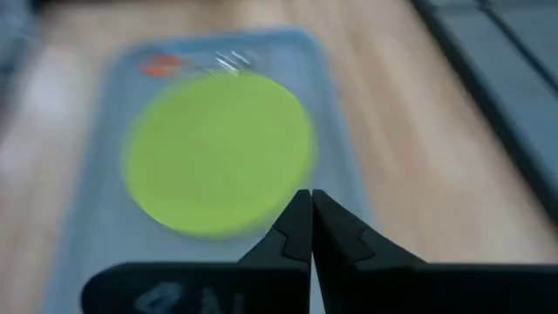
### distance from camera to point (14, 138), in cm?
41.8

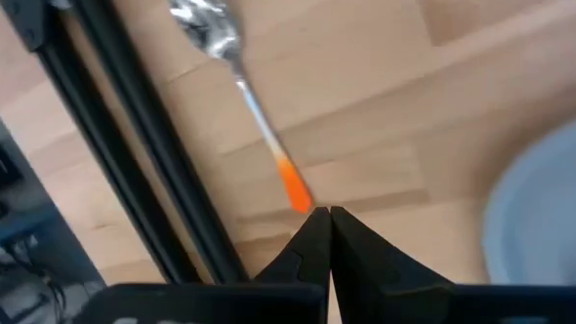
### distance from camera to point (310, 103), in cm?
20.4

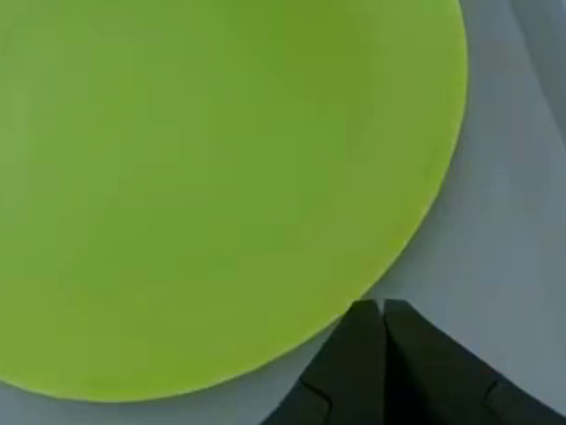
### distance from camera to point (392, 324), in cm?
9.2

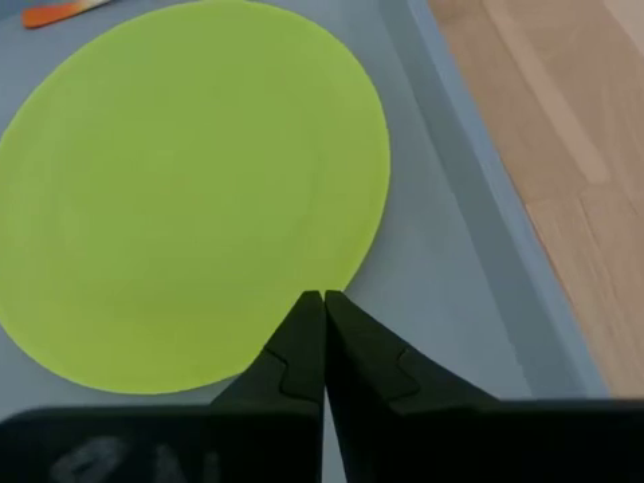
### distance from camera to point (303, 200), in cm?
23.2

